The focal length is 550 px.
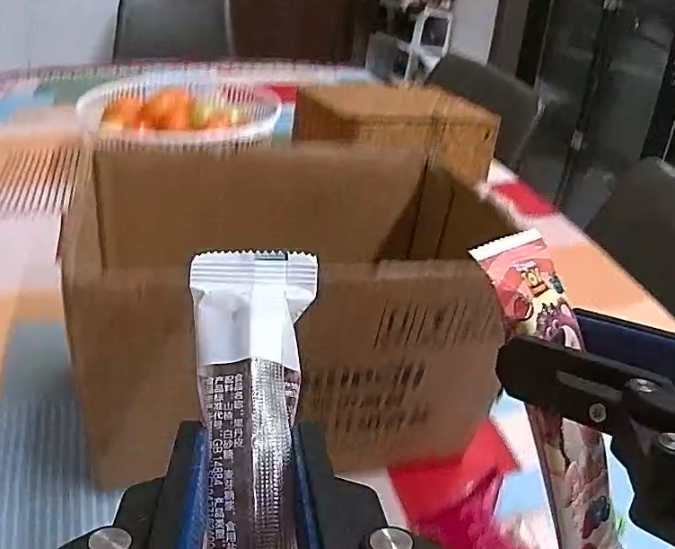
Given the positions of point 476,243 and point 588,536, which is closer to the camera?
point 588,536

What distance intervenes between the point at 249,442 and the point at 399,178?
29.2 centimetres

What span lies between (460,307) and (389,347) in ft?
0.126

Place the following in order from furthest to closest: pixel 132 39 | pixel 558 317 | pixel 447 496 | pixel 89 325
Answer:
1. pixel 132 39
2. pixel 447 496
3. pixel 89 325
4. pixel 558 317

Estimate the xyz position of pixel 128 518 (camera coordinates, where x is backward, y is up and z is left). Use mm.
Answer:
(-80, -40, 33)

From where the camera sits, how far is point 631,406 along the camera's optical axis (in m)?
0.119

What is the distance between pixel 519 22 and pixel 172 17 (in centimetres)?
124.8

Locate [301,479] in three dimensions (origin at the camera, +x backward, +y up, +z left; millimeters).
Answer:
(-96, -37, 6)

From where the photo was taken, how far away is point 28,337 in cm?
36.8

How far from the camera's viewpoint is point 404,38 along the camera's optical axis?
2.207m

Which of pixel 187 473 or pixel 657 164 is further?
pixel 657 164

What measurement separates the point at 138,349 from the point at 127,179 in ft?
0.468

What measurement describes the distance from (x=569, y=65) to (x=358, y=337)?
1.875 meters

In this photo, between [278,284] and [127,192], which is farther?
[127,192]

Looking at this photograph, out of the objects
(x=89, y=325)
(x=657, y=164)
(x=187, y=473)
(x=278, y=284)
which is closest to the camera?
(x=187, y=473)

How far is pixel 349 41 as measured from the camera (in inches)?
95.40

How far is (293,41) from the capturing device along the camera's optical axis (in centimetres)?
244.9

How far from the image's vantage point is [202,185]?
0.338 metres

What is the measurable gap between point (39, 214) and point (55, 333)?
20.4 centimetres

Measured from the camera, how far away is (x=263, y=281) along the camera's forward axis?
0.449 feet

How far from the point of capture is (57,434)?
303mm

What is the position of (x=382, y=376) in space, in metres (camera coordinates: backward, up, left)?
(-0.269, -0.050, -0.023)

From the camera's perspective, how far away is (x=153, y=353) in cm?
22.4
